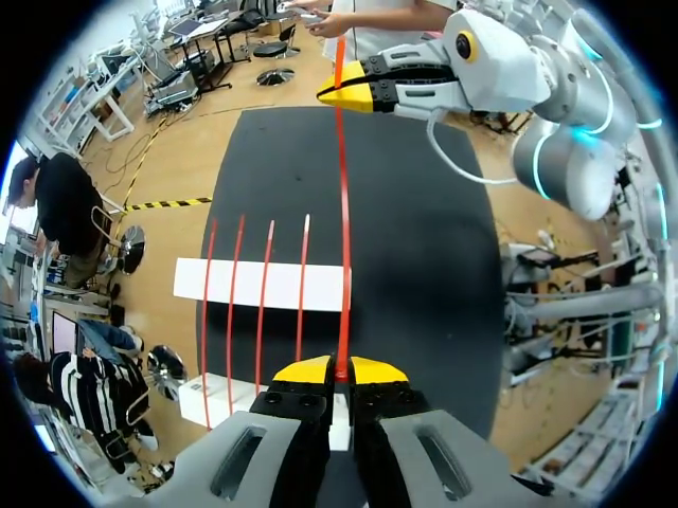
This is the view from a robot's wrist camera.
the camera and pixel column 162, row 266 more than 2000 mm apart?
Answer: no
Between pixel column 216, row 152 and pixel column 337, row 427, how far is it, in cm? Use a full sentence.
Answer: The distance of pixel column 337, row 427 from pixel column 216, row 152 is about 173.7 cm.
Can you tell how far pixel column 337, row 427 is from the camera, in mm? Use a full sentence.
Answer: Looking through the camera, pixel column 337, row 427 is about 259 mm away.
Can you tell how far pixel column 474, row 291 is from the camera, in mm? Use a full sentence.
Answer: From the viewpoint of this photo, pixel column 474, row 291 is 439 mm away.
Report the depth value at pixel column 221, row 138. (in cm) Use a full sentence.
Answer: The distance between the lens and pixel column 221, row 138 is 134.1 cm.
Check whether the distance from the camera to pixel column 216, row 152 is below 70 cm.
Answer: no
